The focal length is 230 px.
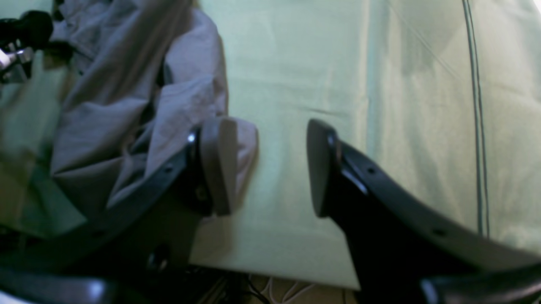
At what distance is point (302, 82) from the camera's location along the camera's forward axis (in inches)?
10.87

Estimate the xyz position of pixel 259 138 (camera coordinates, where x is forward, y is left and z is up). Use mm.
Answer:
(253, 13, 15)

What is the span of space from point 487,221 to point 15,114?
51.5 cm

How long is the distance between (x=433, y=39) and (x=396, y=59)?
6.8 cm

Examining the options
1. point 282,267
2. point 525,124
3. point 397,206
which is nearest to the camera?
point 397,206

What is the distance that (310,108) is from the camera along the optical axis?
26.6cm

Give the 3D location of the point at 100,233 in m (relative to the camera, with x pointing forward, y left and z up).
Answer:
(0.055, 0.041, -0.019)

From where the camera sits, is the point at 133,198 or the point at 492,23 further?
the point at 492,23

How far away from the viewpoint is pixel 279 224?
8.86 inches

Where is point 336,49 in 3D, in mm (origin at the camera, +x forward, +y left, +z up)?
(293, -83, 131)

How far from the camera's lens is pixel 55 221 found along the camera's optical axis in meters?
0.223

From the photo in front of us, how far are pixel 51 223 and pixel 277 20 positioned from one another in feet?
1.113

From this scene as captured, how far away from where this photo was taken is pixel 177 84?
0.737 feet

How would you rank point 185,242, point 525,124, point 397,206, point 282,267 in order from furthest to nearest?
1. point 525,124
2. point 282,267
3. point 185,242
4. point 397,206

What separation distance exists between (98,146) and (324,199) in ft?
0.672

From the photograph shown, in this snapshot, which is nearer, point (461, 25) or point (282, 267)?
point (282, 267)

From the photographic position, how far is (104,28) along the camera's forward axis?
0.245 m

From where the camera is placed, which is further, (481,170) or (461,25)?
(461,25)

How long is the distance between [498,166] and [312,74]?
22.9 centimetres

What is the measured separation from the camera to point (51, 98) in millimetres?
259

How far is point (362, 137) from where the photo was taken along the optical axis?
0.257 metres

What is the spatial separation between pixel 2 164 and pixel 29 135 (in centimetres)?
3.8

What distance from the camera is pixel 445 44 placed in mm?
301
